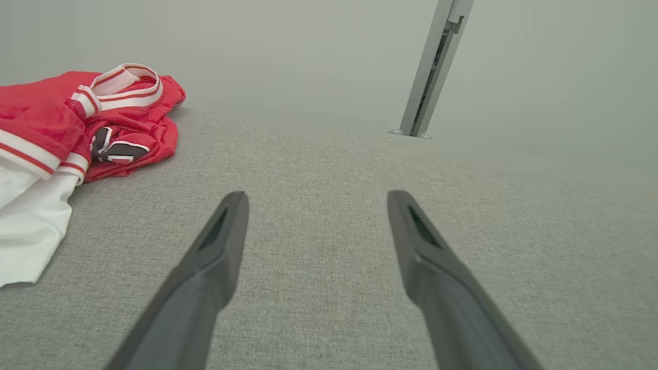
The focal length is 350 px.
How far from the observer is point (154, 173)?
0.994 feet

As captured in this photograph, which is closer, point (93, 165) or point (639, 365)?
point (639, 365)

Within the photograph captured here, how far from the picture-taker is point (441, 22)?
718 millimetres

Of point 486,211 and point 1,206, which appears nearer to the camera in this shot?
point 1,206

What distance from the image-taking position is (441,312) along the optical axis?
0.070 metres

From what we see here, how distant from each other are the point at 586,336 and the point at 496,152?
298 millimetres

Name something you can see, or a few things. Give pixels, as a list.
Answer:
- jersey (11,117)

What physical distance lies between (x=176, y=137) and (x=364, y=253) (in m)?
0.224

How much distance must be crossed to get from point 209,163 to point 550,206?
350 millimetres

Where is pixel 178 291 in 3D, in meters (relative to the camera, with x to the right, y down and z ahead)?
(-0.031, 0.022, 0.071)

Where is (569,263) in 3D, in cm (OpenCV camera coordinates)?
(20.0, 6.5, 28.8)

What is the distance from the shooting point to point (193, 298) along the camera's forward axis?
2.82 inches

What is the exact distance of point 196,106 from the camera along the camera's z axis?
2.624 feet

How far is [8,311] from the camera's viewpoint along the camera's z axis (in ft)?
0.603

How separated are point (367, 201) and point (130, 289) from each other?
0.194 m

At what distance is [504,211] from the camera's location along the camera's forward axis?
1.113ft

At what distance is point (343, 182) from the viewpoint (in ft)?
1.101

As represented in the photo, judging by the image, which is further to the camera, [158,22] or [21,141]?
[158,22]
